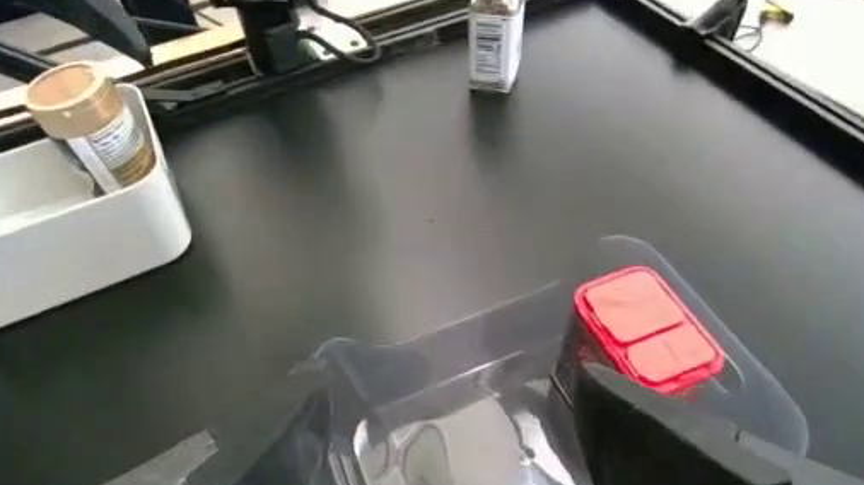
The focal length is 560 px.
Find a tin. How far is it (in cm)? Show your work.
Position in the image: (648, 330)
Endpoints: (600, 277), (692, 385)
Size in pixels = sqrt((692 - 600)^2 + (385 - 277)^2) = 142 px
True size ≈ 7.0 cm
Depth = focal length * true size / size in pixels = 560 * 7.0 / 142 = 27.6 cm
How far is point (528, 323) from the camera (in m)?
0.391
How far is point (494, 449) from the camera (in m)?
0.334
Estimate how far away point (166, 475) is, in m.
0.062
